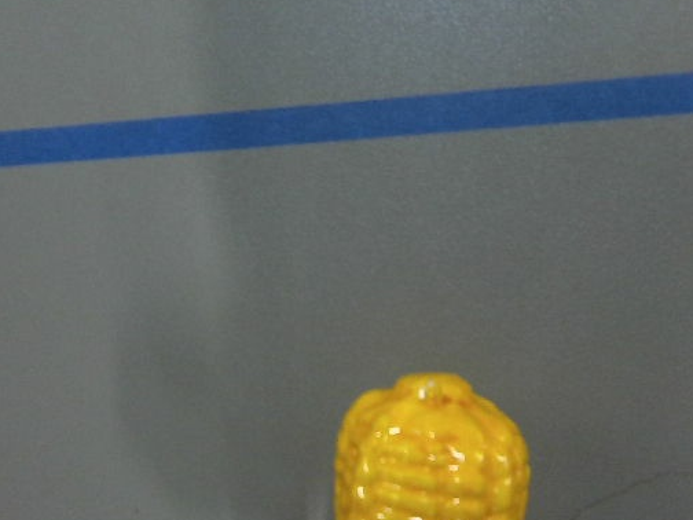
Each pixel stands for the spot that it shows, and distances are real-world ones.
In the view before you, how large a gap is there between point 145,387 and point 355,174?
3.23 inches

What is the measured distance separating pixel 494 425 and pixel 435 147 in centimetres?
7.4

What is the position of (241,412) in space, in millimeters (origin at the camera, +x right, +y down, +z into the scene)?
(-28, 41, 172)

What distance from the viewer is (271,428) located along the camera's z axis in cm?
17.1

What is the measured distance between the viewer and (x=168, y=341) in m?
0.175

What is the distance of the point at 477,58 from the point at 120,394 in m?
0.133

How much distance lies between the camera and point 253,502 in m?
0.170

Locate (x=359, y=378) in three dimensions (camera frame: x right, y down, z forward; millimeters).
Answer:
(4, 32, 170)

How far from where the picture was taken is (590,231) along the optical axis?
166mm

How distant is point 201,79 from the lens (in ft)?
0.582

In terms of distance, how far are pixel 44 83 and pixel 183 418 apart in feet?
0.338

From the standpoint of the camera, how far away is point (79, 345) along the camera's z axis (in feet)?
0.582

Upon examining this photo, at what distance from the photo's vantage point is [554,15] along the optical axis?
165mm

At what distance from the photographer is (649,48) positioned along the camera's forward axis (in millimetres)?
162

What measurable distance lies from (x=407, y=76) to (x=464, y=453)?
98 millimetres

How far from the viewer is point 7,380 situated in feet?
0.589

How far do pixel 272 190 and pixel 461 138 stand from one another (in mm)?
53

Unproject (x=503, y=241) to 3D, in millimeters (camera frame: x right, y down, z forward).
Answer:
(42, -5, 169)
